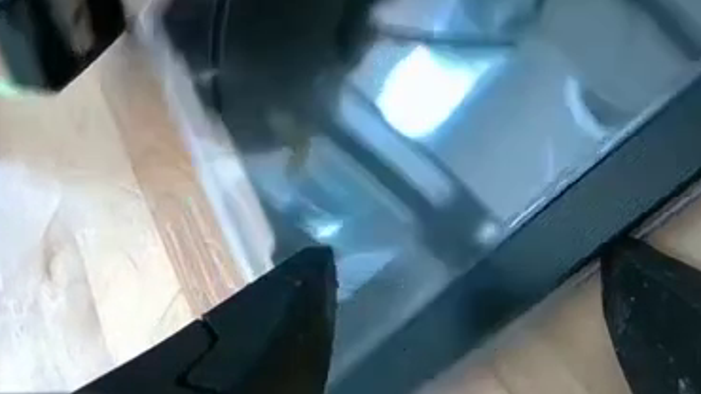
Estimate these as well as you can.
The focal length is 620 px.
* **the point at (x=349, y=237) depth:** 15 centimetres
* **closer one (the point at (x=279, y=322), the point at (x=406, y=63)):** the point at (x=279, y=322)
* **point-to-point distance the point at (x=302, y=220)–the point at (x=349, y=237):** 2 centimetres
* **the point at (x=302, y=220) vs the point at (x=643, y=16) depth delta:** 6 centimetres
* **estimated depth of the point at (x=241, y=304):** 8 centimetres
